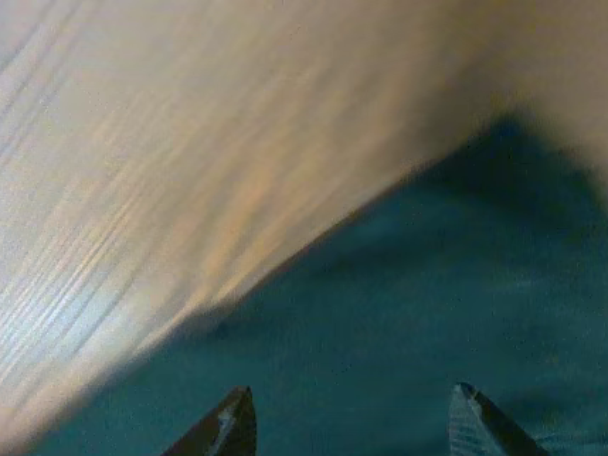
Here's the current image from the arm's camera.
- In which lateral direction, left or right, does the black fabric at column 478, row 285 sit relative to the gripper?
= right
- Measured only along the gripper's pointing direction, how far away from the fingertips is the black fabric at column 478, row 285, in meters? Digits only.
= 0.095
